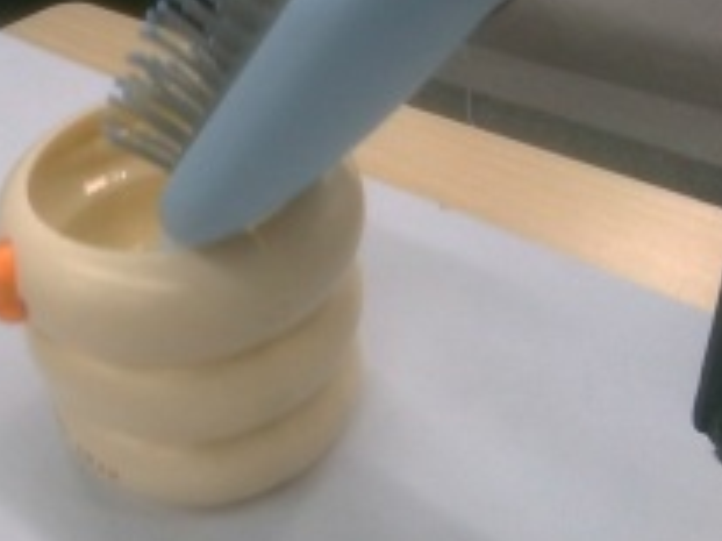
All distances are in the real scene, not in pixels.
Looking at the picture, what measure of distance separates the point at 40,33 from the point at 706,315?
47.3 cm

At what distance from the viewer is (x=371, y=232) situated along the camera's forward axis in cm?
33.5

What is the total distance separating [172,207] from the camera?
0.16 meters

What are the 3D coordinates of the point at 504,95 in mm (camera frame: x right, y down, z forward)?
(326, -408, 1806)

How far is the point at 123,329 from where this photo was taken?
0.578 ft

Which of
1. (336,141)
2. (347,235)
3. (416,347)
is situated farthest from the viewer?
(416,347)

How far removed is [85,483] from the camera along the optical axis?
0.24m

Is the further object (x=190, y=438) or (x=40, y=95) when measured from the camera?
(x=40, y=95)

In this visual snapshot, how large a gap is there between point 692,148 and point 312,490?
1.62m

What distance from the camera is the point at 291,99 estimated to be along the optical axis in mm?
134

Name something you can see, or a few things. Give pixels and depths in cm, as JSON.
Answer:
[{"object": "cup", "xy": [190, 340], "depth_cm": 18.1}]

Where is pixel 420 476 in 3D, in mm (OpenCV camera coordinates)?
(17, 64, 247)

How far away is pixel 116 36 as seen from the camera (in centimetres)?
52.8

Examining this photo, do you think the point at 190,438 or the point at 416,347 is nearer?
the point at 190,438

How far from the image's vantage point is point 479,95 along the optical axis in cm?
180.7

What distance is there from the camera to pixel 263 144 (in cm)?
14.2

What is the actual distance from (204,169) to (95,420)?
0.10 m

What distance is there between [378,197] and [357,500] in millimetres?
156
